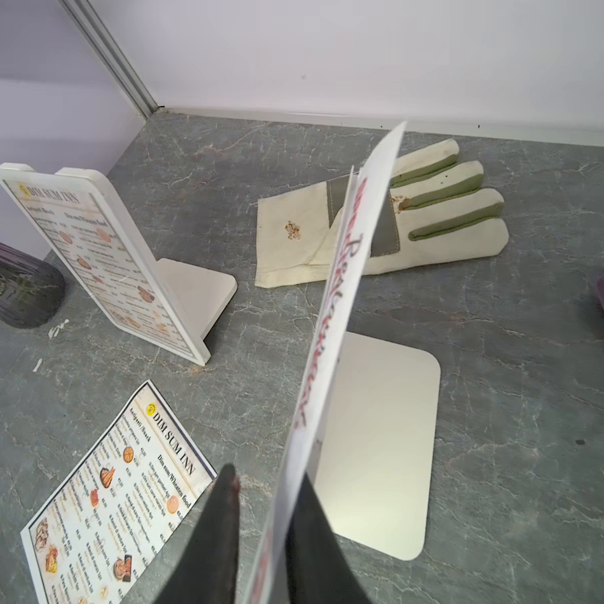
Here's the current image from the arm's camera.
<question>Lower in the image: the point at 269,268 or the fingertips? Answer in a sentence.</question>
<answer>In the image, the fingertips appear lower than the point at 269,268.</answer>
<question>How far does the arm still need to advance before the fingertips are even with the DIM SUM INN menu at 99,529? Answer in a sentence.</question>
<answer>I'd say 14.3 centimetres.</answer>
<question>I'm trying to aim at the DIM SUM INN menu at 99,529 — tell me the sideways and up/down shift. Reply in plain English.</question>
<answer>Needs 16.3 centimetres to the left and 26.5 centimetres down to point at the DIM SUM INN menu at 99,529.</answer>
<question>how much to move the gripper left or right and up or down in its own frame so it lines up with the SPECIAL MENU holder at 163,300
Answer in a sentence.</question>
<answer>The in-plane displacement from the gripper axis to the SPECIAL MENU holder at 163,300 amounts to 8.9 centimetres to the left and 5.4 centimetres down.</answer>
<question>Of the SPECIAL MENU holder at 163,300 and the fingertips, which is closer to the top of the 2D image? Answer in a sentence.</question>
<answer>The SPECIAL MENU holder at 163,300 is nearer the top of the 2D image than the fingertips.</answer>
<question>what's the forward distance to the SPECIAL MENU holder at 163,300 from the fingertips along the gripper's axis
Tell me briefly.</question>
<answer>20.9 centimetres in the pointing direction.</answer>
